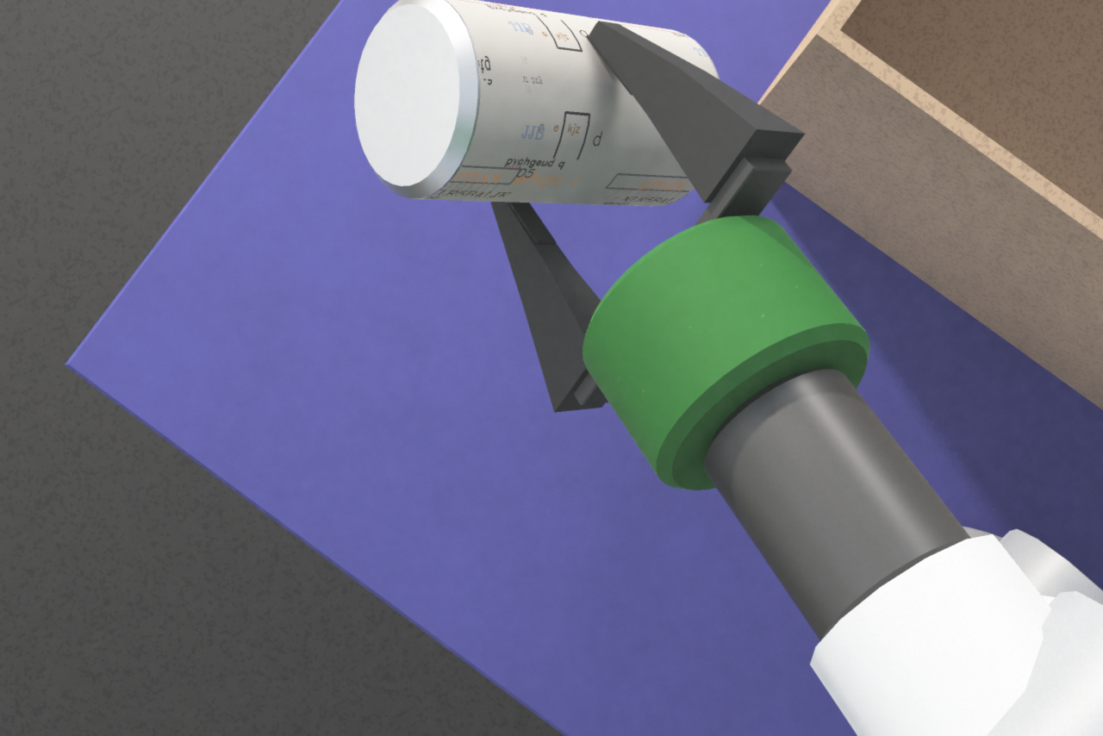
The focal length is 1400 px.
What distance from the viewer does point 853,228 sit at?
750 millimetres

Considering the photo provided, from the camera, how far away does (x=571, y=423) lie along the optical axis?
2.453ft

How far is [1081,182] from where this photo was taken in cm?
75.4

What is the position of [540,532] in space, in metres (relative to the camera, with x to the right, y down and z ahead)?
(-0.006, 0.088, 0.746)

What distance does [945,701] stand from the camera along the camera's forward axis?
350mm

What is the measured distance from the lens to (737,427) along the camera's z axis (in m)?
0.40

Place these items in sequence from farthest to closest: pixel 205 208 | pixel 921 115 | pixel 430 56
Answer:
pixel 205 208, pixel 921 115, pixel 430 56

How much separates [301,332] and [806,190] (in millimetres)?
280

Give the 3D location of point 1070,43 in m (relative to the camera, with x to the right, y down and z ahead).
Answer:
(0.281, -0.176, 0.756)

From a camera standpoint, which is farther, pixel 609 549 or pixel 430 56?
pixel 609 549

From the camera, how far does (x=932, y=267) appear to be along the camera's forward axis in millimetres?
719

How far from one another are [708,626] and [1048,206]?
308 millimetres

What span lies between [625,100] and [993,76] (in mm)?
361

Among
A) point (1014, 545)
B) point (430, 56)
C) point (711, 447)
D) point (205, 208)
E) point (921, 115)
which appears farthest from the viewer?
point (205, 208)

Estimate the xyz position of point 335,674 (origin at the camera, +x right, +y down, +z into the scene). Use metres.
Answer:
(-0.237, 0.337, 1.534)

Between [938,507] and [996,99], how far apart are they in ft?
1.42

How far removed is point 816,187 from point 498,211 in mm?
270

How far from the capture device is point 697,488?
1.438 ft

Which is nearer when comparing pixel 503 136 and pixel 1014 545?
pixel 503 136

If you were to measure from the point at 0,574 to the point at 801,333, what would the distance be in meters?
1.34

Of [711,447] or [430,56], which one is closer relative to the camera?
[711,447]

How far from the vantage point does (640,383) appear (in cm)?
41.1

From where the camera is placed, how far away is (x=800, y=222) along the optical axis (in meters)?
0.75
